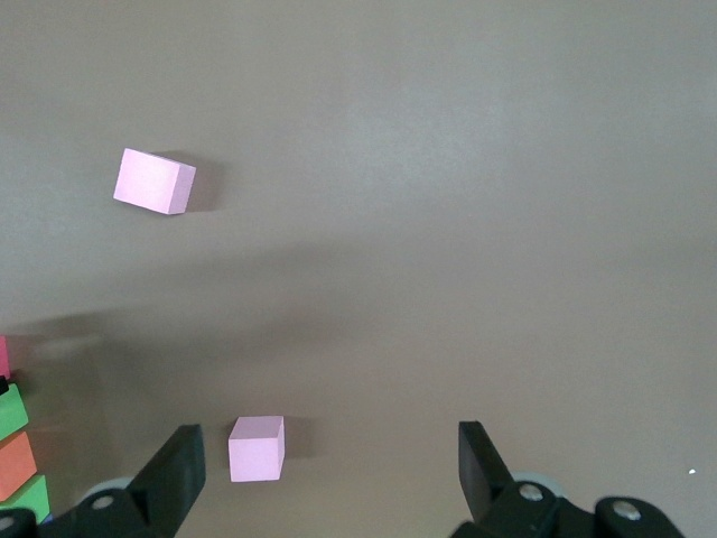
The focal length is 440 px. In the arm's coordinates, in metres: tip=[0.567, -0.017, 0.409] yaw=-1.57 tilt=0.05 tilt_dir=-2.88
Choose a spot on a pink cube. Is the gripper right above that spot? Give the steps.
Pink cube: pixel (152, 182)
Going straight down, the gripper lands at: (345, 265)
Offset right in the image ≈ -0.215 m
Offset up in the image ≈ 0.109 m
Image right, in the arm's axes = (cos(yaw), sin(yaw)) = (cos(-1.57), sin(-1.57)) = (0.001, -1.000)
Image up, in the arm's axes = (-sin(yaw), cos(yaw)) = (1.000, 0.001)
Move = offset right × image right + offset up × image up = -0.215 × (0.001, -1.000) + 0.109 × (1.000, 0.001) = (0.109, 0.215) m
Target = tip + move = (0.567, -0.017) + (0.109, 0.215) = (0.676, 0.198) m
Distance to move = √(0.109² + 0.215²) = 0.241 m
Lined up (within 0.02 m)? 0.241 ≥ 0.02, so no
